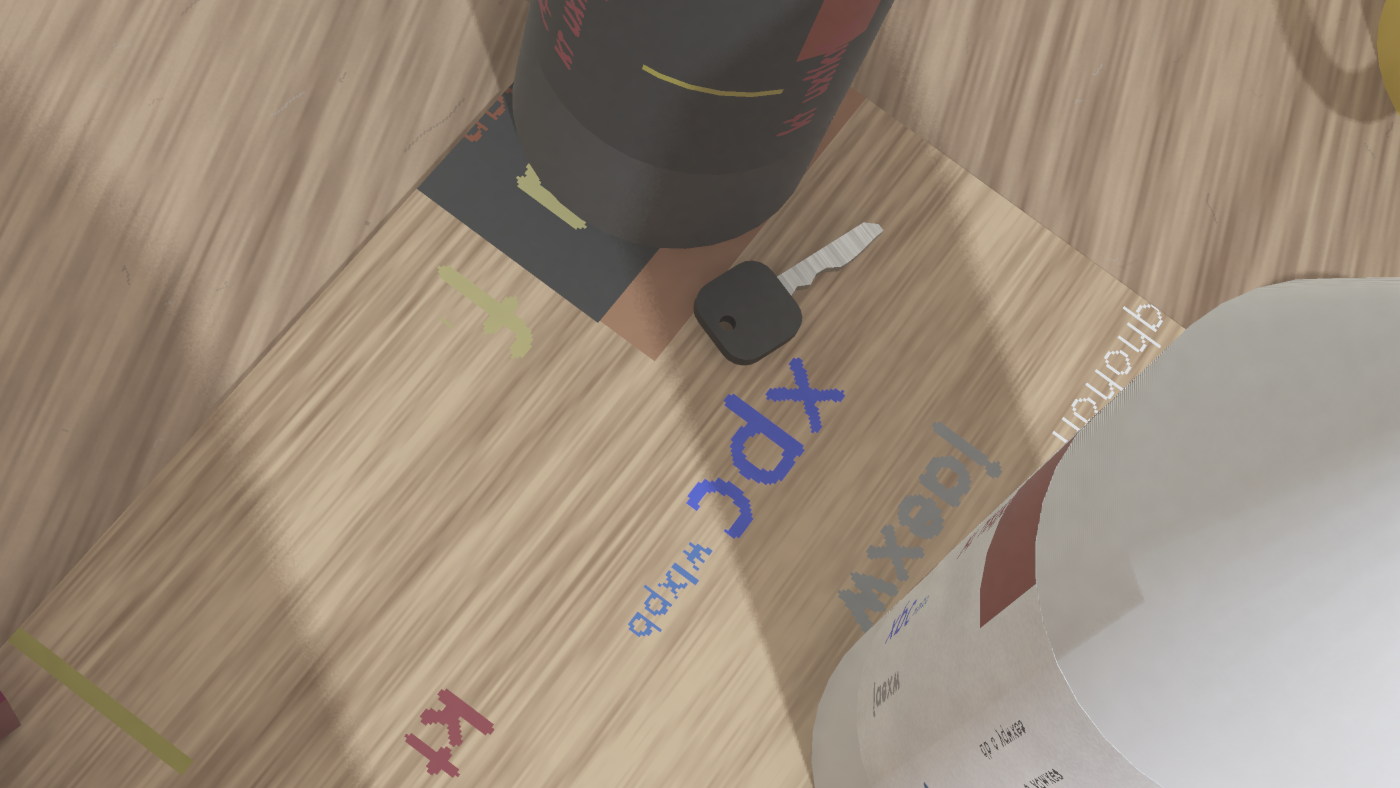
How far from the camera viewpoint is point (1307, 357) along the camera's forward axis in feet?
0.891

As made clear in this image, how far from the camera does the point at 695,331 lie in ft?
1.617

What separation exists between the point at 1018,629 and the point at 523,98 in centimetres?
21.1

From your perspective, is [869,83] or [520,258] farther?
[869,83]

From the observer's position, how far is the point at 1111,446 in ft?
0.986

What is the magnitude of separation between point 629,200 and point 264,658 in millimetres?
132

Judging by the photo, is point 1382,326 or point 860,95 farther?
point 860,95

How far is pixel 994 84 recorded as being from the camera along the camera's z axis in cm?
53.5

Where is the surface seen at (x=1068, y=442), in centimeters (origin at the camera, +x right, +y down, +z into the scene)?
(6.0, 0.8, 33.7)

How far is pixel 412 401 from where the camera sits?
18.64 inches

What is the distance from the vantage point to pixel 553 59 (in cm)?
45.4

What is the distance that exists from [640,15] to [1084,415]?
0.531ft

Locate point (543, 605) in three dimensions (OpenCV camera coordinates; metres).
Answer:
(-0.035, 0.047, 0.462)

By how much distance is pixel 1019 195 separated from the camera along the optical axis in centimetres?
52.5

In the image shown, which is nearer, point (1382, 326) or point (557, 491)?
point (1382, 326)

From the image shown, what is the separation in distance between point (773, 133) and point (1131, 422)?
0.567 feet

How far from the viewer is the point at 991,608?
13.55 inches
